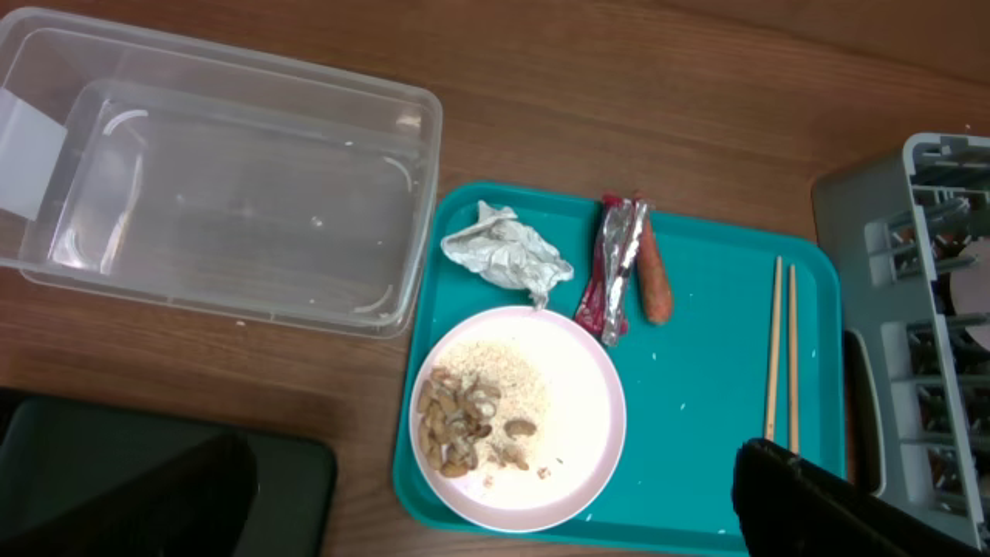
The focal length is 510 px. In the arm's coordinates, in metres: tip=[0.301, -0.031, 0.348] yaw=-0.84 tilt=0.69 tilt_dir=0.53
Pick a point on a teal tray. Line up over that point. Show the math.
Teal tray: at (689, 362)
Going straight down, the gripper lands at: (427, 406)
Error right in the image ≈ 0.246 m
Error up in the image ≈ 0.042 m
Image right, in the arm's axes = (cos(yaw), sin(yaw)) = (cos(-0.84), sin(-0.84)) = (0.667, -0.745)
Image up, in the arm's axes = (-sin(yaw), cos(yaw)) = (0.745, 0.667)
Move = error right × image right + error up × image up = 0.246 × (0.667, -0.745) + 0.042 × (0.745, 0.667) = (0.195, -0.155) m
Goal = tip + move = (0.301, -0.031) + (0.195, -0.155) = (0.496, -0.186) m
Distance to move = √(0.195² + (-0.155)²) = 0.249 m
Already lined up (within 0.02 m)? 0.249 ≥ 0.02, so no
